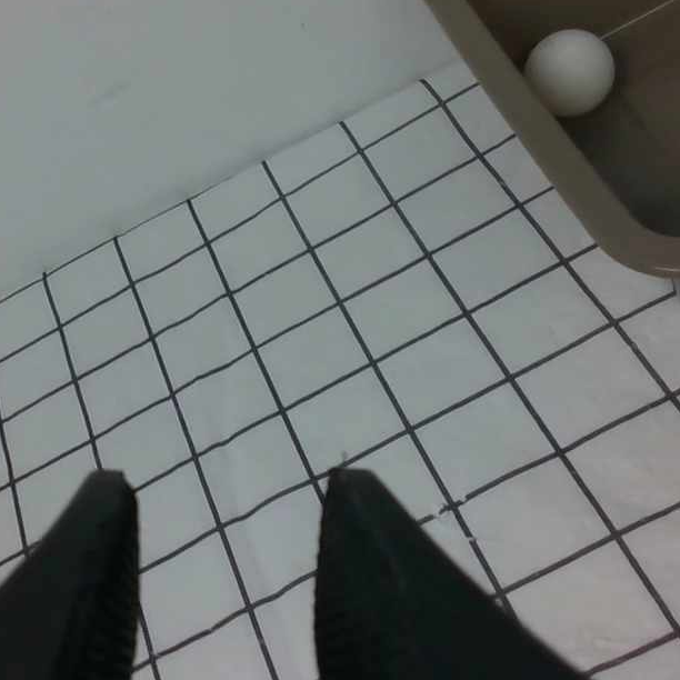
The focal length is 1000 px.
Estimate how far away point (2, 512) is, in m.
0.505
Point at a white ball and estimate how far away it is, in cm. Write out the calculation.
Position in the image: (570, 71)
Edges: (541, 41), (601, 101)
Size in pixels = √((601 − 541)² + (101 − 41)²) = 85 px
Physical size ≈ 4.0 cm
Depth = focal length × physical size ÷ size in pixels = 1000 × 4.0 ÷ 85 = 47.1 cm
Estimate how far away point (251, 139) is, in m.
0.557
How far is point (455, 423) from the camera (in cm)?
43.2
